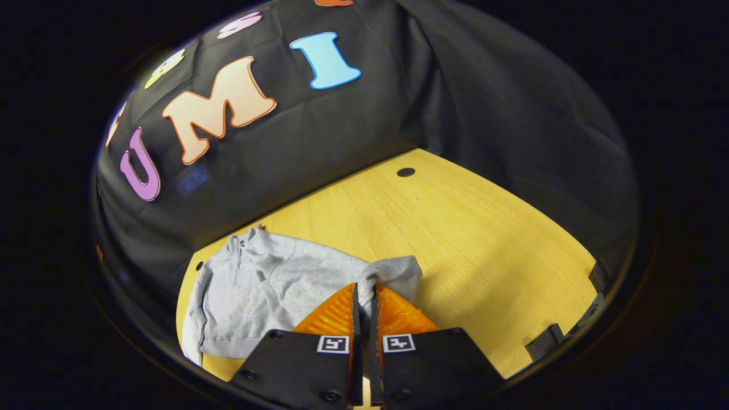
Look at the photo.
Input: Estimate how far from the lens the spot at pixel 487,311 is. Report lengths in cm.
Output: Roughly 17.8 centimeters from the viewpoint.
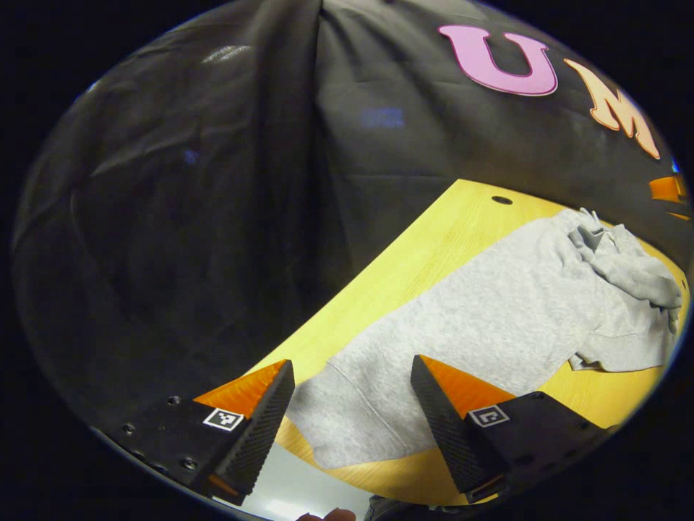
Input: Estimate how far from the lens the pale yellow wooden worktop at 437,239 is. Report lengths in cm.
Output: Roughly 31.7 centimeters from the viewpoint.
